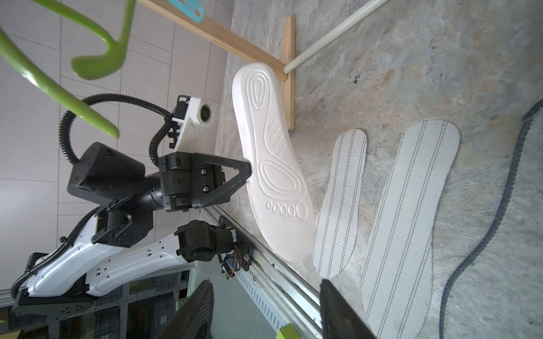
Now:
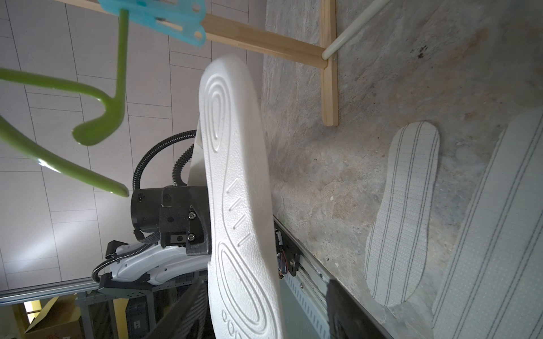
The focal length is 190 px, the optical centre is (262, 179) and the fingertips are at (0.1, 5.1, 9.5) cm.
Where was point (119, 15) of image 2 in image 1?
out of view
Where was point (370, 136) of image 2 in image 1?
[319, 139]
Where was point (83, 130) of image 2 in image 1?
[82, 62]
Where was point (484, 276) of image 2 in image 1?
[392, 238]
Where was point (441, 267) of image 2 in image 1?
[366, 237]
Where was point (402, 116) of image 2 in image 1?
[342, 124]
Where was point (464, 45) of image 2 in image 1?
[381, 78]
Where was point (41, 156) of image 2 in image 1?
[31, 70]
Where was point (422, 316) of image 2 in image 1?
[353, 279]
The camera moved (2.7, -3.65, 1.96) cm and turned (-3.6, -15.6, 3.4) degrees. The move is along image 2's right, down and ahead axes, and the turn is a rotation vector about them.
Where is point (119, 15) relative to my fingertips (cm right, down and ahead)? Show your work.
In image 1: out of view, so can't triangulate
Depth by eye ≈ 10.9 cm
Right of the camera ≈ -8.2 cm
Down from the camera ≈ -8.8 cm
From the fingertips = (right, down, depth) − fingertips = (-8.2, -8.8, 10.9) − (0.1, 5.1, 9.5) = (-8.3, -13.9, 1.4) cm
Between the fingers? no
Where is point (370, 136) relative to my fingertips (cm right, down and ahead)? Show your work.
In image 1: (319, 139)
Lens distortion: small
Corrected for the turn = (319, 139) rotated by (3.6, 15.6, -3.4) degrees = (380, 115)
Parallax in y = 115 − 136 = -21 px
Pixels from centre = 115 − 179 = -64 px
Depth = (focal length × move down − pixels from centre × move ahead) / parallax = (190 × (-3.65) − (-64) × 1.96) / (-21) = (-693.5 − (-125.44)) / (-21) = -568.06 / (-21) = 27.1 cm
Right of the camera ≈ 15.4 cm
Down from the camera ≈ -5.8 cm
From the fingertips = (right, down, depth) − fingertips = (15.4, -5.8, 27.1) − (0.1, 5.1, 9.5) = (15.3, -10.9, 17.6) cm
Between the fingers? no
